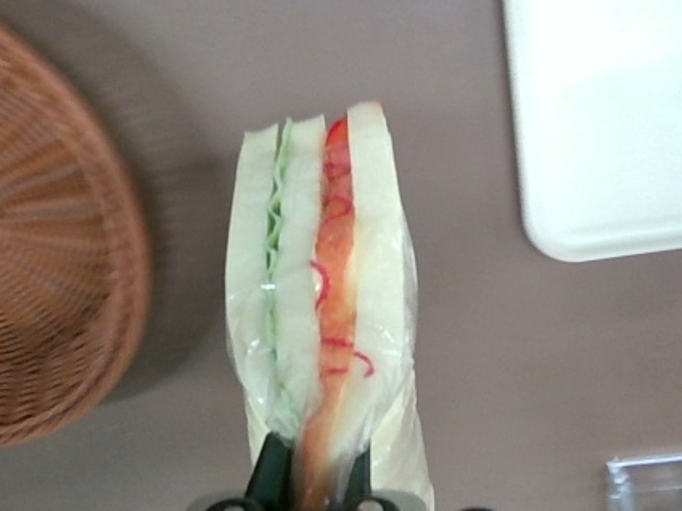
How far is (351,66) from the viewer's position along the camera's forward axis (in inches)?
14.54

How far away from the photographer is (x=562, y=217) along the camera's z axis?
1.255 ft

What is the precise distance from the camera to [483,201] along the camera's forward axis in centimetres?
38.9

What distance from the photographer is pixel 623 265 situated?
393 mm

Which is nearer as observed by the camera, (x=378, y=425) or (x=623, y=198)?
(x=378, y=425)

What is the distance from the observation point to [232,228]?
193 millimetres

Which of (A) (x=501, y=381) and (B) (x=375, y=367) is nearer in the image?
(B) (x=375, y=367)

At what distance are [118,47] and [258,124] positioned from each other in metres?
0.09

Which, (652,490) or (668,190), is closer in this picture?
(668,190)

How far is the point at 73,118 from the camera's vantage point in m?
0.34

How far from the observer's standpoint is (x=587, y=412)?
436 millimetres

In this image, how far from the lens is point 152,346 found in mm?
455

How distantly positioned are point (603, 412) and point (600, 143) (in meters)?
0.20

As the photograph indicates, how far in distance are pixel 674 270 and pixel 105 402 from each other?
16.26 inches

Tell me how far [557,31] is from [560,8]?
1.2 centimetres

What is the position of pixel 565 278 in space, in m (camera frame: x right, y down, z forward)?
(0.149, 0.015, 0.401)

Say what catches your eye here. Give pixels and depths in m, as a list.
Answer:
- sandwich (320, 315): 0.163 m
- tray (653, 58): 0.344 m

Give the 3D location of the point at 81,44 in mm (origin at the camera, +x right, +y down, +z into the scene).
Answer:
(-154, -126, 384)
